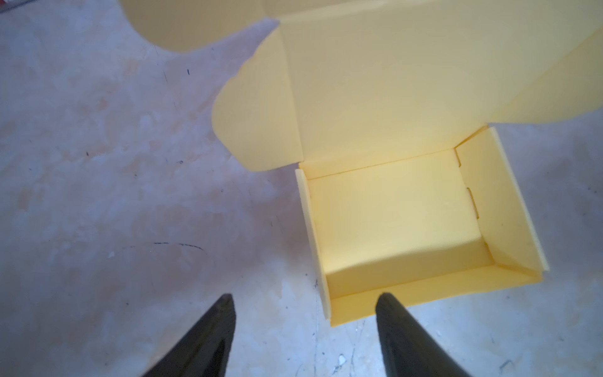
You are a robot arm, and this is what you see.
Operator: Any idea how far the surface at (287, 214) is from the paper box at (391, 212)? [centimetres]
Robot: Approximately 9.4 cm
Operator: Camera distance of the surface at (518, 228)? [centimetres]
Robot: Approximately 15.0 cm
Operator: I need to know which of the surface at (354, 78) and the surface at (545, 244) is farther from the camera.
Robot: The surface at (545, 244)
